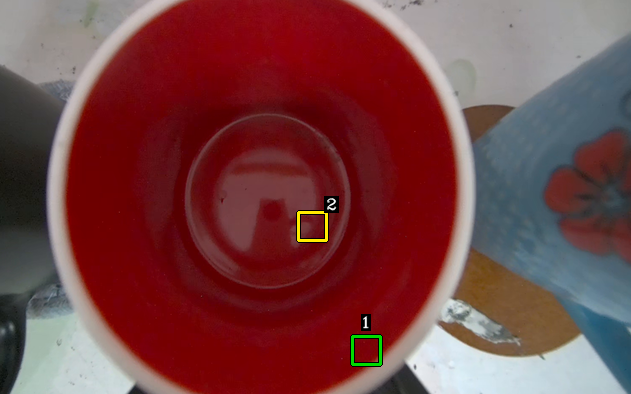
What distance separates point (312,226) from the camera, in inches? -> 5.2 inches
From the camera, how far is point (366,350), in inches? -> 2.4 inches
